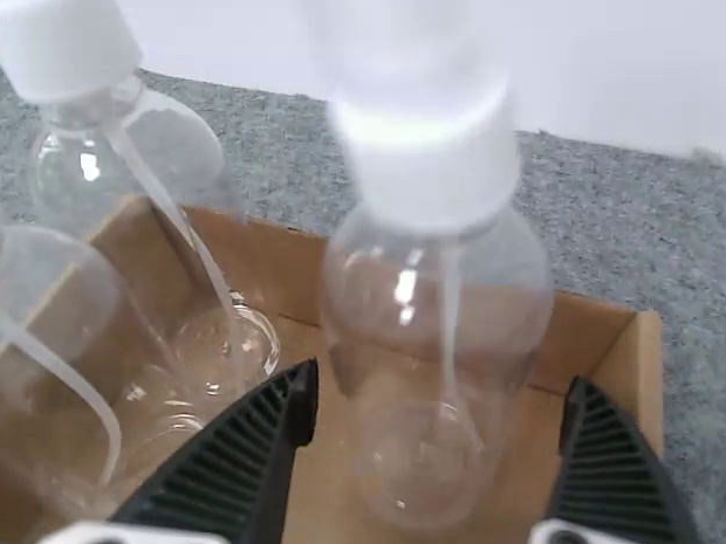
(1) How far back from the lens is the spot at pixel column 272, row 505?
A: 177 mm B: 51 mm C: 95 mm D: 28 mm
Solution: C
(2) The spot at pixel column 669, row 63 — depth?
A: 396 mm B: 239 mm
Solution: B
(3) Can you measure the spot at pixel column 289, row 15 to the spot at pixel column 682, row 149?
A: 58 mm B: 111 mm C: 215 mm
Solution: C
